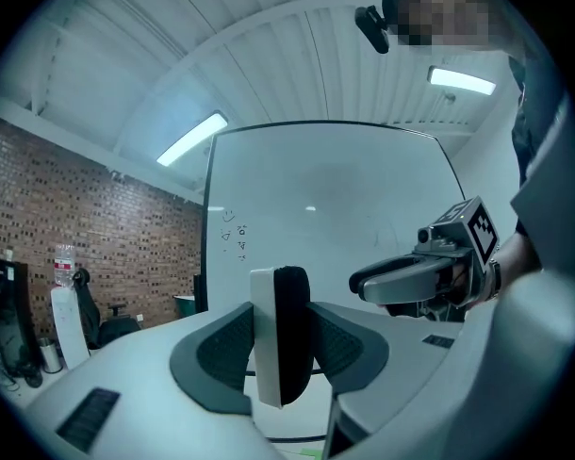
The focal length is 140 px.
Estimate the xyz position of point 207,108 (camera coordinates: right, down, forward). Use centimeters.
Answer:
(-94.7, -147.9, 126.4)

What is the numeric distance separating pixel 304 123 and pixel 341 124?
6.21 inches

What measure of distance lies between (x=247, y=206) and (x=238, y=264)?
6.94 inches

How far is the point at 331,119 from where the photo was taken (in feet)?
5.567

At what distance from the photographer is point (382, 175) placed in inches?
17.54

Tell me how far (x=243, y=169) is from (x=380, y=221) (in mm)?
483

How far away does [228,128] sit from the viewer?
5.394 feet

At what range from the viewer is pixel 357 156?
46.3cm

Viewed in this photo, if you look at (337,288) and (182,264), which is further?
(182,264)

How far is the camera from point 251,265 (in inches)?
15.22

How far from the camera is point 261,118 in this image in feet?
5.210

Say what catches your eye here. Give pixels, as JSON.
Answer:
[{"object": "eraser", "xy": [283, 341]}]

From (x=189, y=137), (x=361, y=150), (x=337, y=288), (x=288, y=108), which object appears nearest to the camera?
(x=337, y=288)

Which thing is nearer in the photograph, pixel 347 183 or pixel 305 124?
pixel 347 183

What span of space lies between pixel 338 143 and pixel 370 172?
160 millimetres

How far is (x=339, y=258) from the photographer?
1.265 ft

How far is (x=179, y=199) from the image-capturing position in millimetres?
2346

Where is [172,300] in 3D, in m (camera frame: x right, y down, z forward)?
(-1.920, 1.184, 1.819)
